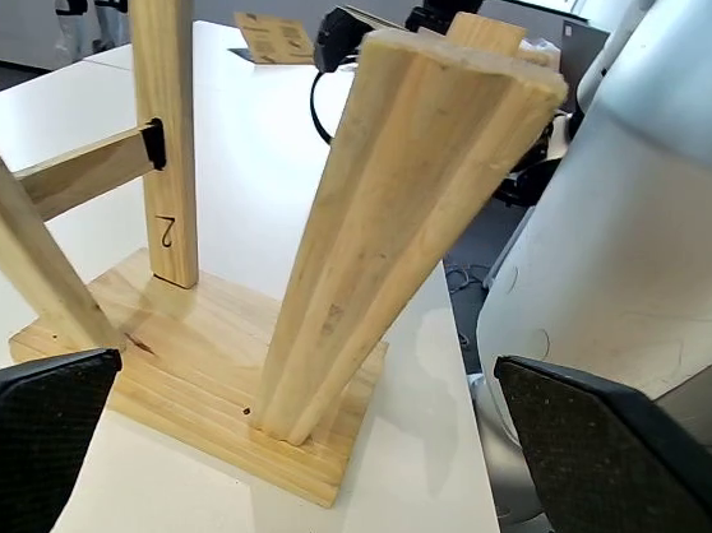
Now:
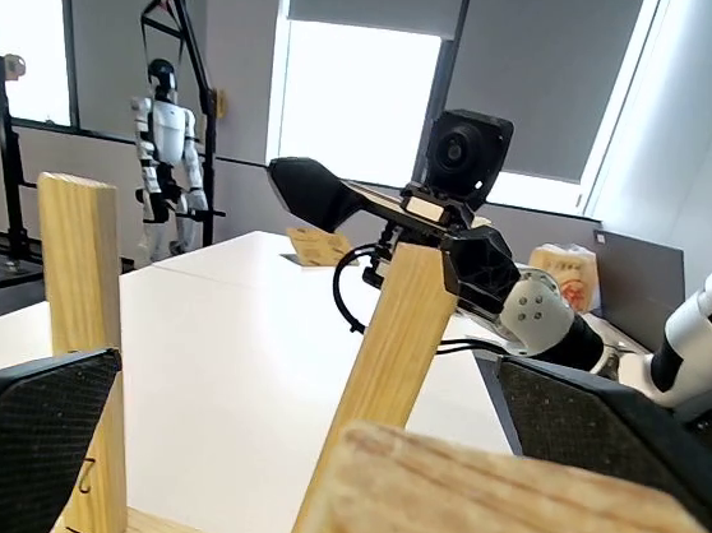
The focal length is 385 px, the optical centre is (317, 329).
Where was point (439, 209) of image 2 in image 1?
out of view
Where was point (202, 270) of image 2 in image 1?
hidden
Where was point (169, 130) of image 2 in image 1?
out of view
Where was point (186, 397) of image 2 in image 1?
hidden
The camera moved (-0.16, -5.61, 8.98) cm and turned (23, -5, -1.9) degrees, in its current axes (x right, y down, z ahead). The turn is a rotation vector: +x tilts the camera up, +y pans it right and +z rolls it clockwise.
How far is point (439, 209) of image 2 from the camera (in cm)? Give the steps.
In image 1: out of view, so can't triangulate
Depth ≈ 23.6 cm
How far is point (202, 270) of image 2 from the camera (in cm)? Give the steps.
In image 1: hidden, so can't triangulate
Depth ≈ 86.0 cm
